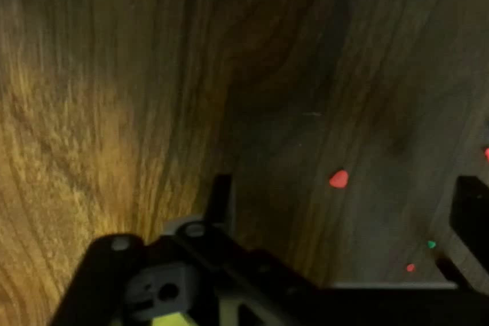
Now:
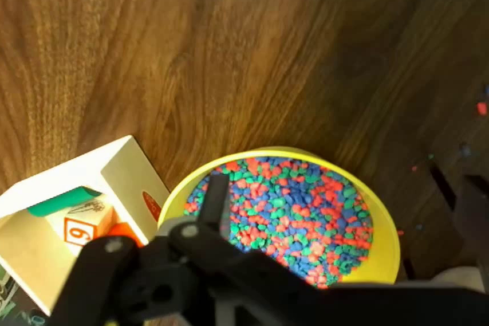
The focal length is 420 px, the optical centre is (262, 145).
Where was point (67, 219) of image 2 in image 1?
out of view
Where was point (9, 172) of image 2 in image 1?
out of view
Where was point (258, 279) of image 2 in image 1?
on the gripper
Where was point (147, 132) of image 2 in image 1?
out of view
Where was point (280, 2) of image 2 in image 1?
[113, 63]
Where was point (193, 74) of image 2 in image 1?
[9, 212]
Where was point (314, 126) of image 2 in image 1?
hidden
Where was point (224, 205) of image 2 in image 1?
on the gripper
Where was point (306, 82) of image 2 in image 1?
[201, 182]
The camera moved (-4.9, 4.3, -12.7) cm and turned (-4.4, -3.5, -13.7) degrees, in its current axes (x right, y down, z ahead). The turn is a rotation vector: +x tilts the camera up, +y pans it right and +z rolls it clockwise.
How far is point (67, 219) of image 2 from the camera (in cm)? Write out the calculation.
Same point in image 1: out of view, so can't triangulate
Depth by eye ≈ 35.5 cm
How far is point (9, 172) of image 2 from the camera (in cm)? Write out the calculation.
Same point in image 1: out of view, so can't triangulate
Depth by eye ≈ 38.0 cm
